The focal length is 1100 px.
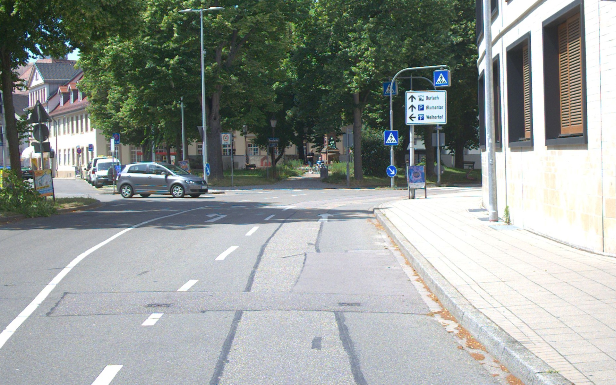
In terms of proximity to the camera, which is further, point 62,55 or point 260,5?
point 260,5

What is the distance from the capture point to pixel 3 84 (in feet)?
133

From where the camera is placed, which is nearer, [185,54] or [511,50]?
[511,50]

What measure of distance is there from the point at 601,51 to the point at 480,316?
6.44 metres

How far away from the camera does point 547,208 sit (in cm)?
1947

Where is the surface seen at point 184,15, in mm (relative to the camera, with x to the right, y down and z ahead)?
(-6552, -9320, 59569)

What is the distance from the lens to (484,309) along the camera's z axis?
10.5m

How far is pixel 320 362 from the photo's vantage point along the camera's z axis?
28.1 feet

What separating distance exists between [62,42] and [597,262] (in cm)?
3267

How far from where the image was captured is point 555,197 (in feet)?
60.9

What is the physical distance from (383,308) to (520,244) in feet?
21.2

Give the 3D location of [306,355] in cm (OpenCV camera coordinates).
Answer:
(1, 129, 858)

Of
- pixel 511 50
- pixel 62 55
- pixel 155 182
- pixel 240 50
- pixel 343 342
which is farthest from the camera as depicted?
pixel 240 50

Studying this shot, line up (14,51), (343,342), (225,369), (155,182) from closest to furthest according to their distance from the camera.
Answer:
(225,369) < (343,342) < (14,51) < (155,182)

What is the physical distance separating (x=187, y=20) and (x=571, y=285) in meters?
51.7

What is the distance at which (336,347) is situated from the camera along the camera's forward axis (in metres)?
9.04

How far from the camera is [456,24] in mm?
63274

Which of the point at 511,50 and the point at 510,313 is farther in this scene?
the point at 511,50

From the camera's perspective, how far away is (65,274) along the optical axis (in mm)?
15116

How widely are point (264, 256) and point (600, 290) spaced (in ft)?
24.9

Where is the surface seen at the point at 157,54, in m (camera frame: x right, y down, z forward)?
(-8.05, -7.25, 59.74)

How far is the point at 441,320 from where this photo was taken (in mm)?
10808

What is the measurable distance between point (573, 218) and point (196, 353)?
978cm
